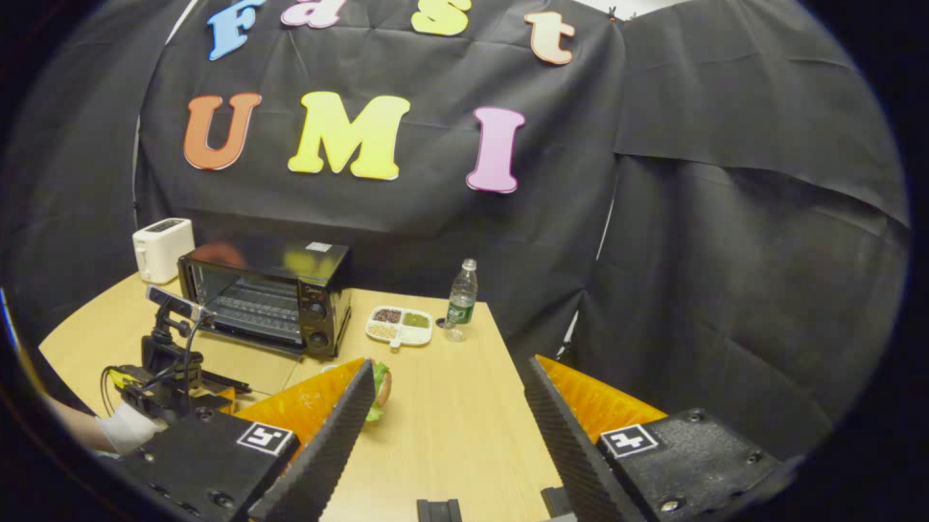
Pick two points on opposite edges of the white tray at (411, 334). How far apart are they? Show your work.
Real size ≈ 16.0 cm
Opposite edges: (365, 322), (431, 333)
Apparent size = √((431 - 365)² + (333 - 322)²) = 67 px
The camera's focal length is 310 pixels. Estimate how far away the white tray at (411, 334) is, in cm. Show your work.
Distance from the camera = focal length · real size / apparent size = 310 · 16.0 / 67 = 74.0 cm
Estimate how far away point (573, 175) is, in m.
0.955
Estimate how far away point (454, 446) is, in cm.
38.3
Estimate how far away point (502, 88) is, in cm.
86.6
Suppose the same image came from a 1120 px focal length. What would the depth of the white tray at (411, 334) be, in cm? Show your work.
Distance from the camera = focal length · real size / apparent size = 1120 · 16.0 / 67 = 267.5 cm
